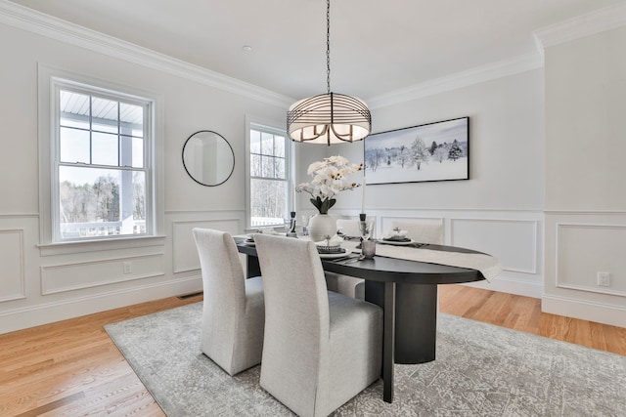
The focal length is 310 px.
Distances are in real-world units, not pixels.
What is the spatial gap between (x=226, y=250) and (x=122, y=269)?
6.75 feet

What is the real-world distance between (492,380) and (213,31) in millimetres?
3473

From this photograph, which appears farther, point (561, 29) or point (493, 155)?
point (493, 155)

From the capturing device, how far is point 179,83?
355 centimetres

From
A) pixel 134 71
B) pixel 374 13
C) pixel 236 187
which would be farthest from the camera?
pixel 236 187

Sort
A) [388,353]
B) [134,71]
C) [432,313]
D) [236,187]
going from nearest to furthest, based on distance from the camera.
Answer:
[388,353] → [432,313] → [134,71] → [236,187]

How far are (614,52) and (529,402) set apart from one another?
9.92ft

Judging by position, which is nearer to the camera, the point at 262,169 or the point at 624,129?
the point at 624,129

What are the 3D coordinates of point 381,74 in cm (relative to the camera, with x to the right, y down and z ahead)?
(86, -167, 384)

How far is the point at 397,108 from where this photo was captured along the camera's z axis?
4477 mm

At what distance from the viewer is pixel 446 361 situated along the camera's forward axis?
203 centimetres

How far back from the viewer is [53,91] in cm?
274

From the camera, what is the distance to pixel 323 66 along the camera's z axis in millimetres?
3600

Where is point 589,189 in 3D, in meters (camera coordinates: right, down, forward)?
(2.49, -0.17, 2.78)

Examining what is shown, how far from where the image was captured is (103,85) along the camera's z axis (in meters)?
2.99

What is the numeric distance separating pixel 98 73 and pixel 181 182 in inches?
50.8

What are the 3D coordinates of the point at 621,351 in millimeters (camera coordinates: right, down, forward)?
(2196, 1016, 2188)

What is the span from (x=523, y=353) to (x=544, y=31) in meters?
2.85

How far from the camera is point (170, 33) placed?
114 inches

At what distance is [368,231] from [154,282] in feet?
8.52

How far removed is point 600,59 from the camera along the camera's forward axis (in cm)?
275

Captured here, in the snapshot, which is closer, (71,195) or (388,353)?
(388,353)

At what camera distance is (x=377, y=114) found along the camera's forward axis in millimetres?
4711
